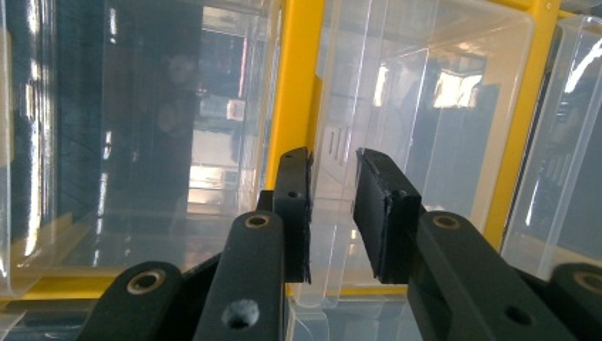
Who's farther from the camera here, pixel (398, 246) or pixel (452, 260)?

Pixel (398, 246)

From the camera's point of view, which is nearer: pixel (283, 130) or pixel (548, 107)?

Pixel (283, 130)

Find the distance between pixel (168, 273) and the camera. Roughly is fine. Spell it out.

Six centimetres

Does pixel (538, 94) or pixel (422, 239) sit farther from the camera?

Pixel (538, 94)

